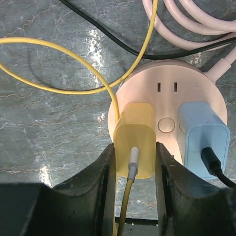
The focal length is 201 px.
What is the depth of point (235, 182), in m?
0.225
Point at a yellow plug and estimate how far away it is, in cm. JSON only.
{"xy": [135, 138], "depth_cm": 12.8}
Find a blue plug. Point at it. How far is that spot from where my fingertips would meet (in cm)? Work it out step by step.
Where the fingertips would meet: pixel (136, 148), depth: about 14.9 cm
Blue plug: pixel (205, 138), depth: about 12.4 cm
Forward = object depth - fingertip depth = 12.4 - 14.9 = -2.5 cm
Right of the fingertips: about 4.3 cm
Down from the fingertips: about -0.9 cm
Distance = sqrt(forward^2 + right^2 + down^2) = sqrt((-2.5)^2 + 4.3^2 + (-0.9)^2) = 5.1 cm
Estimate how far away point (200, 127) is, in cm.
12.2
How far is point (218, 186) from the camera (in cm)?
22.9
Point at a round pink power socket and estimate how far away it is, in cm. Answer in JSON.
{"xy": [166, 97], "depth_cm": 15.9}
